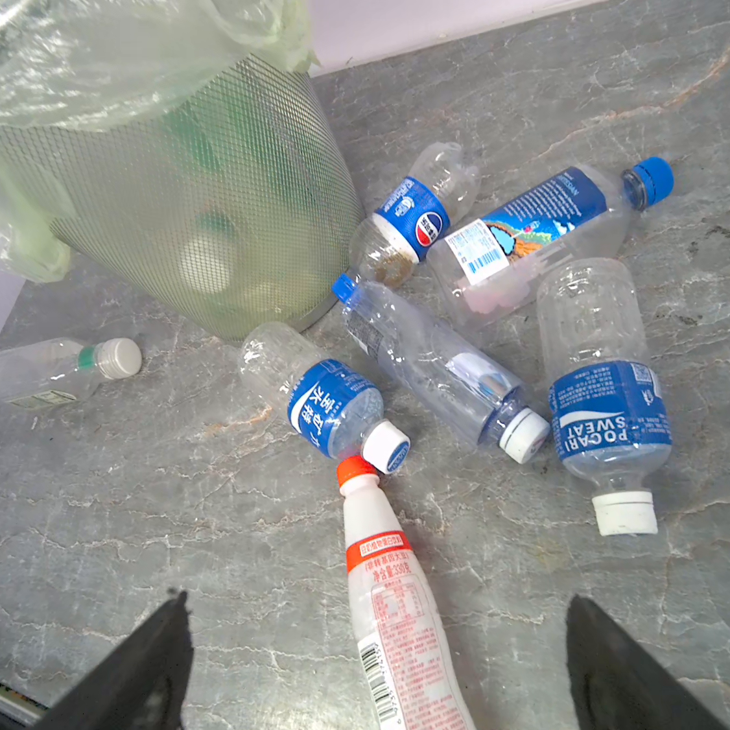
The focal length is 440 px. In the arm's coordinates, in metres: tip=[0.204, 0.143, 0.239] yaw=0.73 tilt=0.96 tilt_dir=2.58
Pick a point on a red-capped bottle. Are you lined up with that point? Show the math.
Red-capped bottle: at (387, 646)
Spot straight below the gripper: (499, 603)
Offset right in the image ≈ -0.058 m
Offset up in the image ≈ -0.020 m
Image right, in the arm's axes = (cos(yaw), sin(yaw)) = (cos(0.73), sin(0.73)) = (0.745, 0.667)
Image up, in the arm's axes = (-sin(yaw), cos(yaw)) = (-0.667, 0.745)
Move = offset right × image right + offset up × image up = -0.058 × (0.745, 0.667) + (-0.020) × (-0.667, 0.745) = (-0.030, -0.054) m
Goal = tip + move = (0.204, 0.143) + (-0.030, -0.054) = (0.174, 0.089) m
Length of the move = √((-0.030)² + (-0.054)²) = 0.062 m
Lined up (within 0.02 m)? 0.062 ≥ 0.02, so no
